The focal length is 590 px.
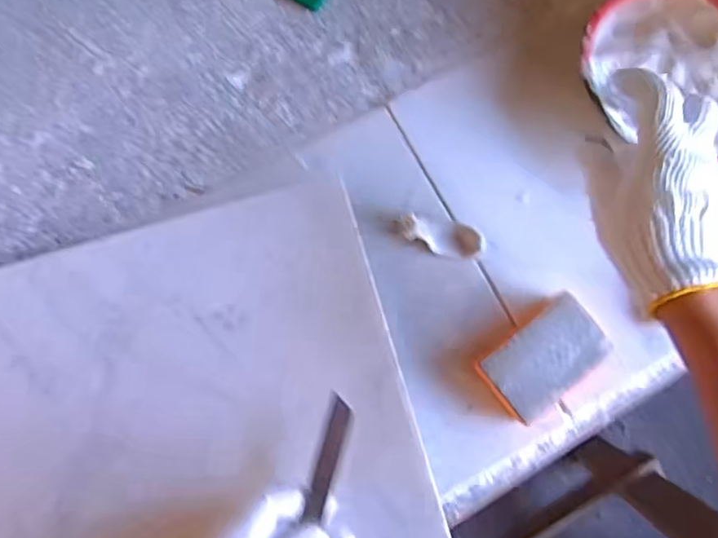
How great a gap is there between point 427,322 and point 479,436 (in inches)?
3.80

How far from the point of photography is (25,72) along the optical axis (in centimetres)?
51.6

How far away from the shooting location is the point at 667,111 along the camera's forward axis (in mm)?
346

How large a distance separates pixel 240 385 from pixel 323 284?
0.099 meters

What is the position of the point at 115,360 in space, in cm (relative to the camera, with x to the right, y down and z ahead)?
(-18.1, 6.8, 45.4)

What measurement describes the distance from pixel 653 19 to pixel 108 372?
0.524m

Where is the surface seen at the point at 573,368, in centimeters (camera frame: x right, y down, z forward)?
(16.3, 7.5, 45.0)

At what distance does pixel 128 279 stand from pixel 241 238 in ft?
0.297

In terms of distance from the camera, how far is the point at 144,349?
17.95 inches

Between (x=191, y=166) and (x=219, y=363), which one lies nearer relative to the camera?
(x=219, y=363)

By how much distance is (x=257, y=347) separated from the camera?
1.510 ft

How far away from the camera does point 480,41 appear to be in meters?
0.534

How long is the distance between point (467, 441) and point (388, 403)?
0.074 m

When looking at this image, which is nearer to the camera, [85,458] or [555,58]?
[85,458]

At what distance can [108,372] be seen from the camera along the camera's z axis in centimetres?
45.3

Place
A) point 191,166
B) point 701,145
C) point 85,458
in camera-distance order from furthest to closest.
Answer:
point 191,166 → point 85,458 → point 701,145

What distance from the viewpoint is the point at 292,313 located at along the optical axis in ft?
1.515

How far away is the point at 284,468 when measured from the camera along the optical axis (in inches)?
17.45

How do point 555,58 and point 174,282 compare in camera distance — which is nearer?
point 174,282

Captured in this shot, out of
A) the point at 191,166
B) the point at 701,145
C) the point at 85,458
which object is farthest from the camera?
the point at 191,166

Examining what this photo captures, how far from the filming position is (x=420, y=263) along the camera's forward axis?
1.622 ft

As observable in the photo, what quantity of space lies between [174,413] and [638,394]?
1.213 ft

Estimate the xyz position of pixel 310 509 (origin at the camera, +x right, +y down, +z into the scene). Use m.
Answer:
(-0.032, 0.159, 0.406)
